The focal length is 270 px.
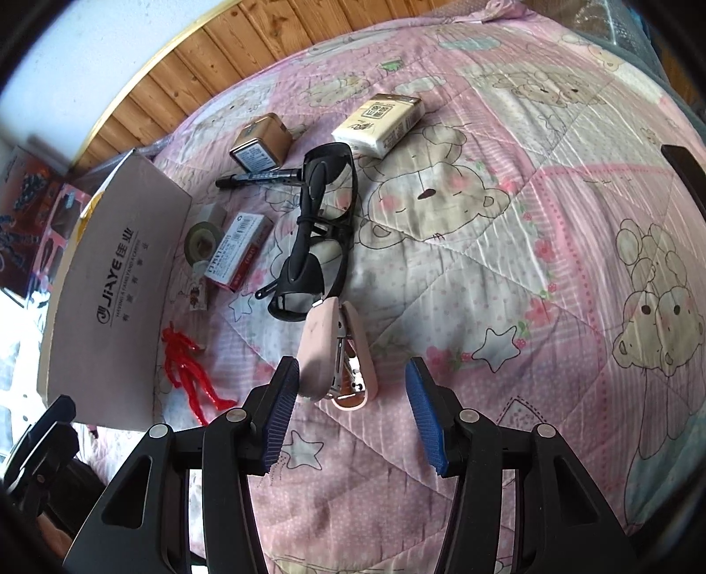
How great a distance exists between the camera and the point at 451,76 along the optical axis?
0.236 meters

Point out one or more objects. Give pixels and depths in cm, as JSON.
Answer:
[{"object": "pink stapler", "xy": [336, 353], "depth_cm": 13.1}, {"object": "open cardboard box", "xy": [115, 287], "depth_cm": 19.6}, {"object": "quilt", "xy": [530, 265], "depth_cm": 13.9}]

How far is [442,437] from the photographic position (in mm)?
70

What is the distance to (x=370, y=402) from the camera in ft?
0.476

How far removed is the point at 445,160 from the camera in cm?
18.9

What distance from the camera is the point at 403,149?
0.209 meters

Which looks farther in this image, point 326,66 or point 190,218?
point 326,66

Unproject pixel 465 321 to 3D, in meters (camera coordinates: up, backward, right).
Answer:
(-0.016, -0.143, 0.065)

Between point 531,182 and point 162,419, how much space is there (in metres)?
0.382

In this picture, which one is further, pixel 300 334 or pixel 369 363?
pixel 300 334

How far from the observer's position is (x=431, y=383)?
0.097 meters

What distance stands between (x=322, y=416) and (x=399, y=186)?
17.0 centimetres

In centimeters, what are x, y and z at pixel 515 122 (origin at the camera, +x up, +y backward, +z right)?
(15.7, -18.0, 15.2)

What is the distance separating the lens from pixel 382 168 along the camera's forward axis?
0.208 meters

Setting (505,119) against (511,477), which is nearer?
(511,477)

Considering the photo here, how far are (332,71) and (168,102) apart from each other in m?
0.461

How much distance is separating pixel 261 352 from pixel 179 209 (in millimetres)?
248

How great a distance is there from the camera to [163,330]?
0.736ft
